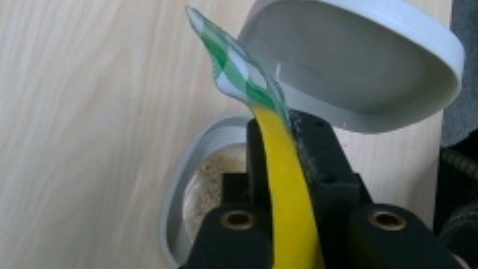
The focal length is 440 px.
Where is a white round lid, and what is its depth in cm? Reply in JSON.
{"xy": [365, 60], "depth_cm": 16.0}
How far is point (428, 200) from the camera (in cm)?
32.0
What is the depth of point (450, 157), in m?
0.334
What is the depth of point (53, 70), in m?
0.278
